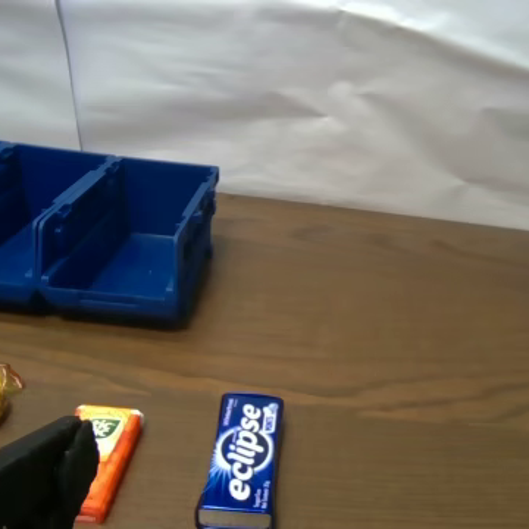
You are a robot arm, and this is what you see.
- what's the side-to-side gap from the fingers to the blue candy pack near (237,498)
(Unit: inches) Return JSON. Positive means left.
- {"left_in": 1.8}
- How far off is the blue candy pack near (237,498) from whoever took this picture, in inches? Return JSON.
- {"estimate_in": 9.2}
